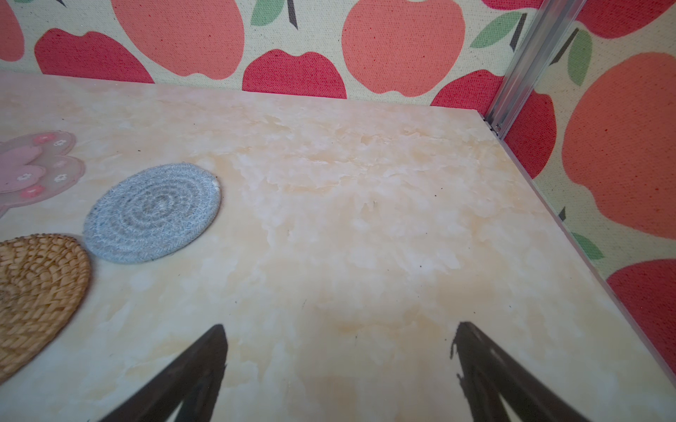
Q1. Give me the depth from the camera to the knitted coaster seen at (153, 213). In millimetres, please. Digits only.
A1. 207

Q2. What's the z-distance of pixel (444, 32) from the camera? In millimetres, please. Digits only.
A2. 357

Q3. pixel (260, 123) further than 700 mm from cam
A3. No.

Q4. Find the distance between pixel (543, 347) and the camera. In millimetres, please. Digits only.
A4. 163

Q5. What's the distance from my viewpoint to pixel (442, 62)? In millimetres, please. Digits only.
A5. 384

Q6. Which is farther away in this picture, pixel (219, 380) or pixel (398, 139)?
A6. pixel (398, 139)

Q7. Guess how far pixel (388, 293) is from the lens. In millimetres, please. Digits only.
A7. 181

